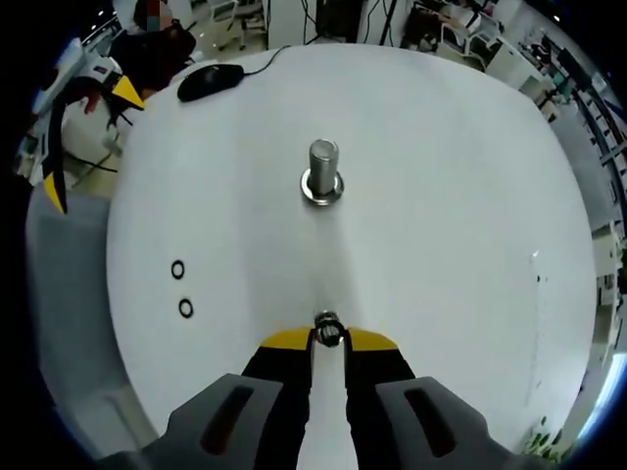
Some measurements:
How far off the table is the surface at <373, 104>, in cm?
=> about 0.0 centimetres
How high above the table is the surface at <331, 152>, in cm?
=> about 6.7 centimetres
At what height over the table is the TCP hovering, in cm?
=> about 3.6 centimetres
